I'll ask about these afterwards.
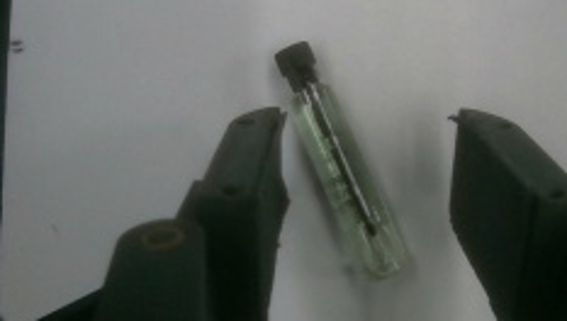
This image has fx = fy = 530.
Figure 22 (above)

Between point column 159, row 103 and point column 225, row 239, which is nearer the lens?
point column 225, row 239

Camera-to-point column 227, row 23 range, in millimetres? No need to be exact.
119 mm

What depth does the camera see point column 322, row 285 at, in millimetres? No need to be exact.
119 mm

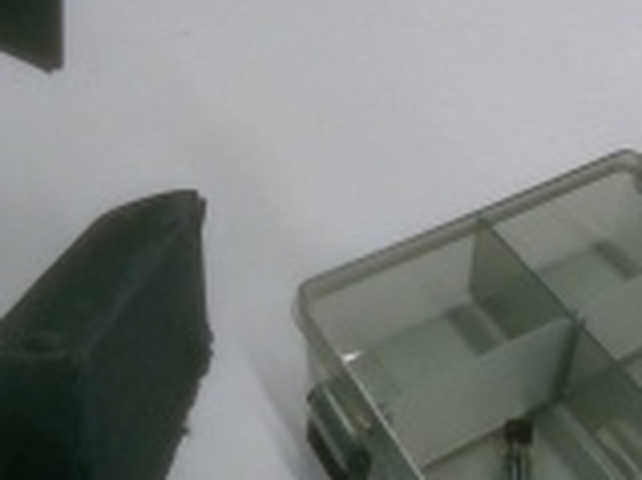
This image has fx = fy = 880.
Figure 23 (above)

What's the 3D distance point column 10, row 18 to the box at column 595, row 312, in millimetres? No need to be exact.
173 mm

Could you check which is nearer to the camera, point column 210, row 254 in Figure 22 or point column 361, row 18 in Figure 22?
point column 210, row 254 in Figure 22

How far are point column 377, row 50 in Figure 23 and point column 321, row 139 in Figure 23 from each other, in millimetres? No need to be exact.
72 mm

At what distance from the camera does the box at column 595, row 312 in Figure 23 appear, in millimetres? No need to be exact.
251 mm

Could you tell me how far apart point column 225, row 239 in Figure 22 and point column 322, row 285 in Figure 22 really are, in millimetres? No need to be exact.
53 mm

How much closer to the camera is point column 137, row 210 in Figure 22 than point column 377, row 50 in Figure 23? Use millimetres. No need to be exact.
293 mm

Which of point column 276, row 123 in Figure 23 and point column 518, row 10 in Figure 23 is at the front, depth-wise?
point column 276, row 123 in Figure 23

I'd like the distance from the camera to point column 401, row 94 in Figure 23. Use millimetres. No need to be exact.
388 mm

